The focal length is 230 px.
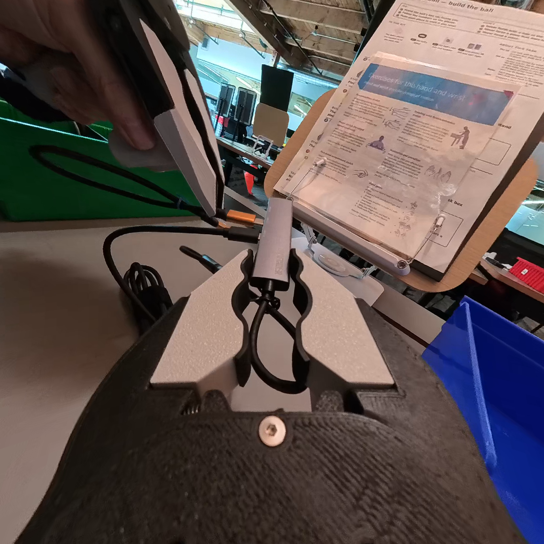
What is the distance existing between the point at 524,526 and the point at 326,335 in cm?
27.8

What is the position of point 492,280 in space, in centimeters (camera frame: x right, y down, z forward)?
(129.7, 5.1, 134.5)

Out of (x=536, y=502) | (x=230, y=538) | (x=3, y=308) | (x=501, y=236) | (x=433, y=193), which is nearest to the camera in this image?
(x=230, y=538)

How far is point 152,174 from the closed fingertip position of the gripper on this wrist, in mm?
265

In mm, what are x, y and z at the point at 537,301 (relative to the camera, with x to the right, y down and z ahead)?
(1408, 157, 1212)

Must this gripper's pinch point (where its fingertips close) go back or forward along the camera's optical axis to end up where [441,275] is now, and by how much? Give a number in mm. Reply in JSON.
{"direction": "forward", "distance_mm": 152}

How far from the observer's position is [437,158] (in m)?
0.332

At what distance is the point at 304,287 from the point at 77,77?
0.181m

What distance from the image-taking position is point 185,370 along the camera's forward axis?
0.216ft

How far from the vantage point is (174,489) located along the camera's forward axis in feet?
0.137

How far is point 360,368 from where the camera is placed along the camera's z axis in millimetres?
67

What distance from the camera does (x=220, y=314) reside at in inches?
3.34

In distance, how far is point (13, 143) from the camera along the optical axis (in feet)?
0.672

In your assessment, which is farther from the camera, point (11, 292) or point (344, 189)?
point (344, 189)

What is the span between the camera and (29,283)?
0.629ft

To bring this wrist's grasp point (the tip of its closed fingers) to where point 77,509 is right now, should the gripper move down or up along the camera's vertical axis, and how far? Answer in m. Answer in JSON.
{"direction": "down", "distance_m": 0.055}

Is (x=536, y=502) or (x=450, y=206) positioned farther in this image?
(x=450, y=206)

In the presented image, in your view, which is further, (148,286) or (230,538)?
(148,286)

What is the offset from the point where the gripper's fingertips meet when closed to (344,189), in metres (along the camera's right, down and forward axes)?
(0.115, -0.116, 0.206)

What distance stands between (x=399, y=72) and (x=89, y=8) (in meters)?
0.438

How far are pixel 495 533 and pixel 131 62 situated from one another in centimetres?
19.9

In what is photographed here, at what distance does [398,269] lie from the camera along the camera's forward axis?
0.311m

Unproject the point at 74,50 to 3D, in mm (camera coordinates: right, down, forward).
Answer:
(-100, -112, 116)

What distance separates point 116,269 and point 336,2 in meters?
6.771

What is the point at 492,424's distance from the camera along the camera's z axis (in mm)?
267

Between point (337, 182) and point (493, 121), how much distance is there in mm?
219

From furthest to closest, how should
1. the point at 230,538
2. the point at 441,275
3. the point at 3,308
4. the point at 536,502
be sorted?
the point at 441,275 > the point at 536,502 > the point at 3,308 > the point at 230,538
